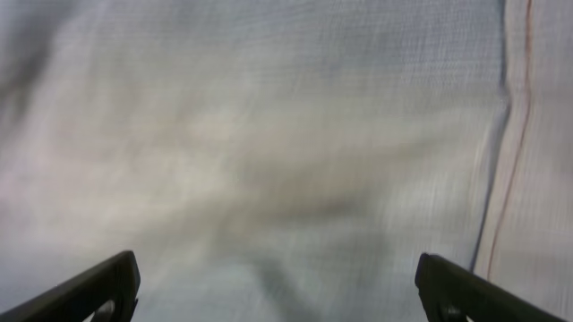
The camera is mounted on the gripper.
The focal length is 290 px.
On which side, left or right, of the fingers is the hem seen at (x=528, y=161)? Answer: Right.
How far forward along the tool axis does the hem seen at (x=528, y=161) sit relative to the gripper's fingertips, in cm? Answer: 2.6 cm.
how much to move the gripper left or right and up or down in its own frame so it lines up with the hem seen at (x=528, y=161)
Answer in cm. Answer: Right by 9.1 cm; up by 2.6 cm.
